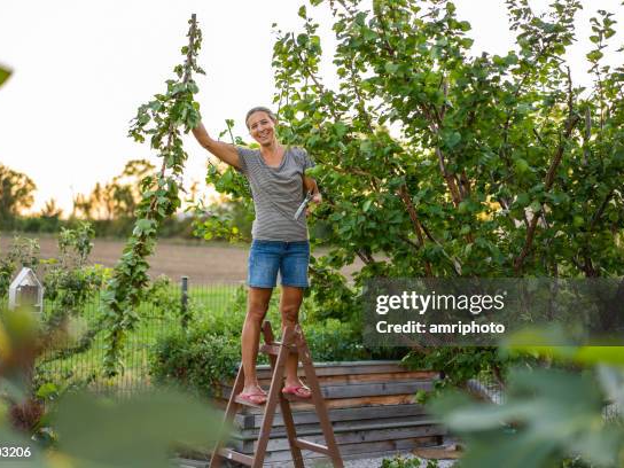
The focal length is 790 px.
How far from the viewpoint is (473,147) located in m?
3.72

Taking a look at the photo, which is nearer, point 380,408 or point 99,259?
point 380,408

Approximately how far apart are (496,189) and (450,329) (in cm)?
79

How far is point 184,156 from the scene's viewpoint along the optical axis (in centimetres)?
434

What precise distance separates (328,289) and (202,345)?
3.71ft

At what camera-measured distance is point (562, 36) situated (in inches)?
154

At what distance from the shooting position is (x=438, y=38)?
12.4 ft

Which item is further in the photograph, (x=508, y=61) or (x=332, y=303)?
(x=332, y=303)

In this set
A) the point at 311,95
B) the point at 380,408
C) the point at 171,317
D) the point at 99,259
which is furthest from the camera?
the point at 99,259

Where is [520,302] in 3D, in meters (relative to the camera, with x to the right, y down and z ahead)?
(1.05, 0.34, 4.03)

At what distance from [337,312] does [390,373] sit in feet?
3.74

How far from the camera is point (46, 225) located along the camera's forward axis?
345 inches

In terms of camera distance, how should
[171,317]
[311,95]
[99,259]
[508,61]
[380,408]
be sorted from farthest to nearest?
[99,259] > [171,317] > [380,408] > [311,95] > [508,61]

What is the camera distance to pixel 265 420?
380 centimetres

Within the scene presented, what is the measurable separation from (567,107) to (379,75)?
1306 millimetres

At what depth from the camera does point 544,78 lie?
4.41 m

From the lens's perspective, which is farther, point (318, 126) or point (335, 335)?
point (335, 335)

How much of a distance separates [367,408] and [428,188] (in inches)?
88.9

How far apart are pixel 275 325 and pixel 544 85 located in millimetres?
3183

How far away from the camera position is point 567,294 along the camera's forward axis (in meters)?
4.29

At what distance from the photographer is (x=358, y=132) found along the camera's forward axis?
4473 millimetres

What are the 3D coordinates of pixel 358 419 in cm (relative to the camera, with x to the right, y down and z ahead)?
(32, 128, 551)

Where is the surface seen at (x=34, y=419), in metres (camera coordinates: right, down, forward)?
(-0.15, 0.10, 0.44)
